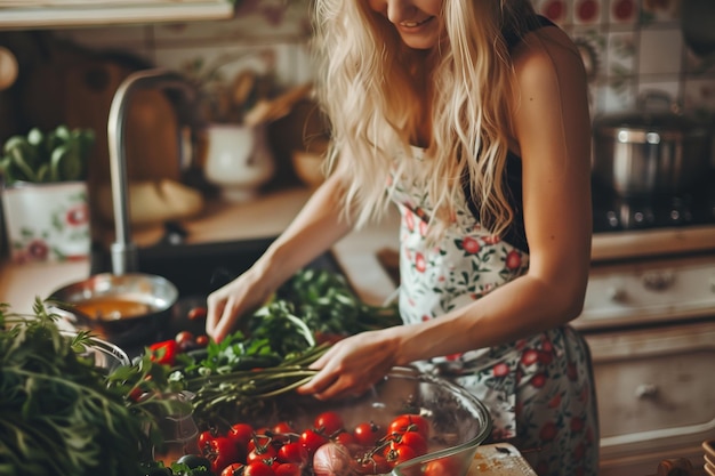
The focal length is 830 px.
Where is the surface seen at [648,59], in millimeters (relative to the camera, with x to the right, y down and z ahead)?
(863, -529, 2451)

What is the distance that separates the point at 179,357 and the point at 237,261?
737 mm

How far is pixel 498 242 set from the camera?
1168 millimetres

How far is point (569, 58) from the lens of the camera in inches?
40.3

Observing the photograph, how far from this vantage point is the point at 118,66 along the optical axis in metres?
2.17

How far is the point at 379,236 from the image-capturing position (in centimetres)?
196

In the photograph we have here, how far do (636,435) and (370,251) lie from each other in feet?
2.66

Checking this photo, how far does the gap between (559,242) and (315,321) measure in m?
0.43

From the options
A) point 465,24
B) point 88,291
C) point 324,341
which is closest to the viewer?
point 465,24

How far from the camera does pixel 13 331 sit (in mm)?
704

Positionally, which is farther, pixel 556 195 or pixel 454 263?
pixel 454 263

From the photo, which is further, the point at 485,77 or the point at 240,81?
the point at 240,81

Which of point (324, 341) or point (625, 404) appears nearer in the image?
point (324, 341)

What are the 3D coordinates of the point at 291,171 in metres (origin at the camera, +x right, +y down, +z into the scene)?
(-0.19, -0.19, 2.39)

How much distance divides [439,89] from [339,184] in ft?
0.99

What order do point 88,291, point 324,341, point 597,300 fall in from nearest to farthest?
point 324,341 < point 88,291 < point 597,300

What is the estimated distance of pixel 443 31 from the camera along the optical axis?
1.08 metres

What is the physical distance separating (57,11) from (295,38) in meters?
0.72

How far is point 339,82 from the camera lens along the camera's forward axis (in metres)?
1.24

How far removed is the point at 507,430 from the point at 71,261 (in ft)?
3.67

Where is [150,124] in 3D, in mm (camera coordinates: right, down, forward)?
(-556, -303, 2215)

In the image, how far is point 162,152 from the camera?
7.36 feet

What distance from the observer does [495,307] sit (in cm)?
104
